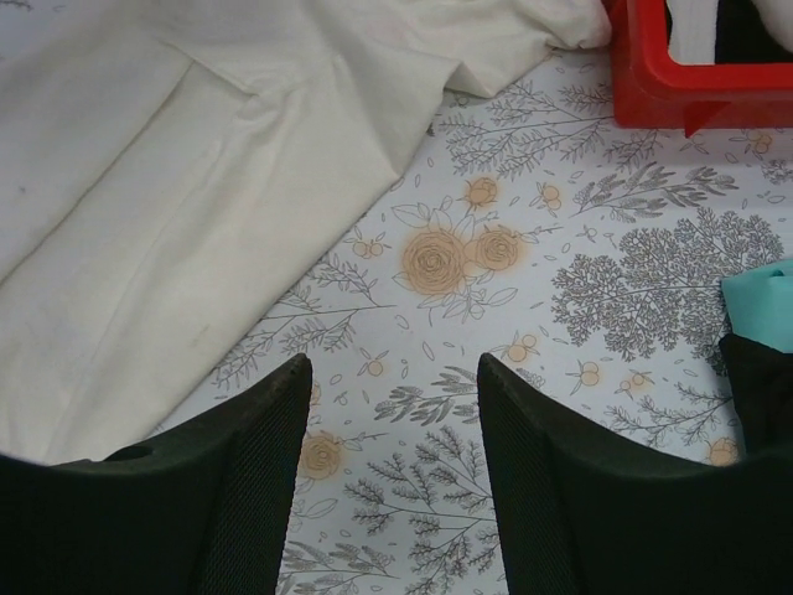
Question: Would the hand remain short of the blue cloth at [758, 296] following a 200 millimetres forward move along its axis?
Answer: no

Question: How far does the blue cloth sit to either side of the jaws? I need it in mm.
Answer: right: 212

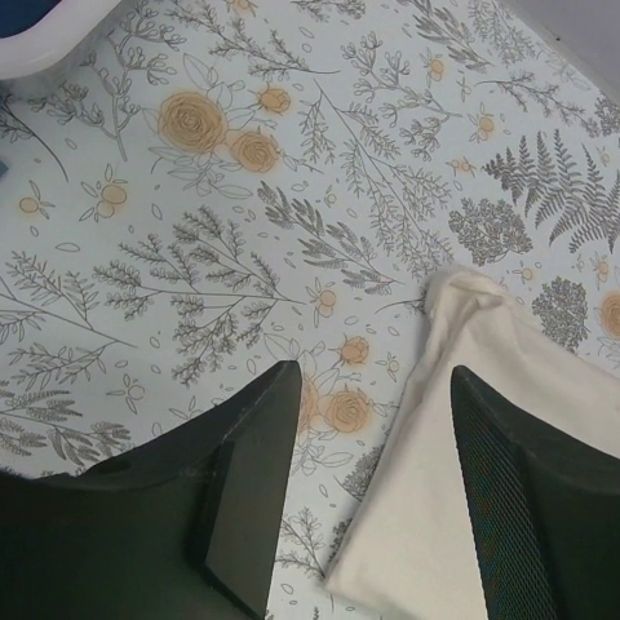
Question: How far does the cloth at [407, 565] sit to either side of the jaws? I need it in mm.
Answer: right: 22

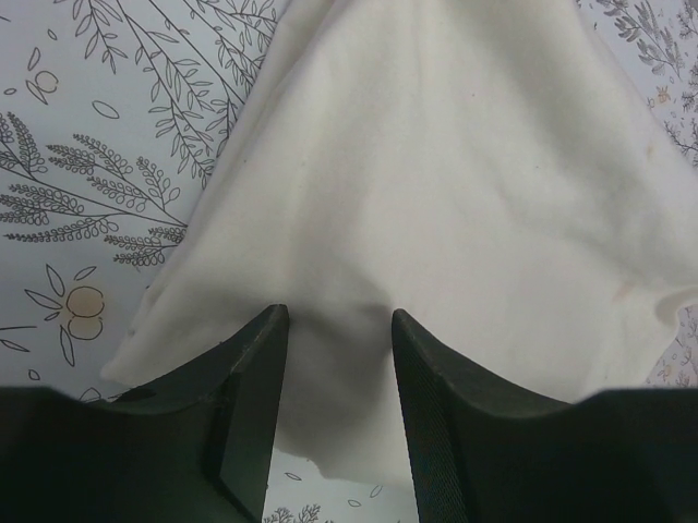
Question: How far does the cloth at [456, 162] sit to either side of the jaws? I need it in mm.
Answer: right: 50

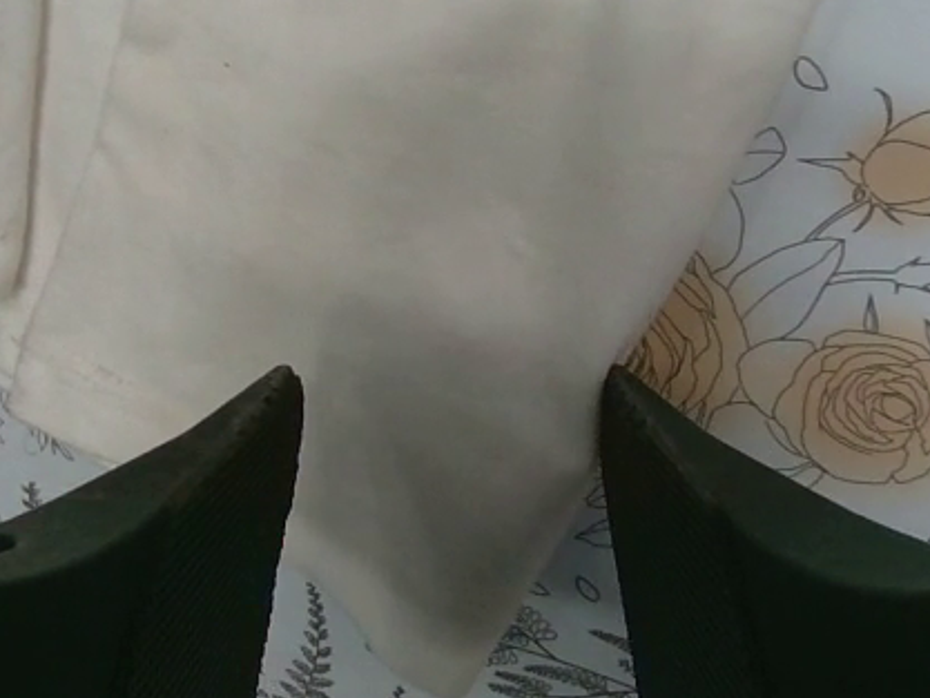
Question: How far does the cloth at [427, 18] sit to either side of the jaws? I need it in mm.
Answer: left: 4

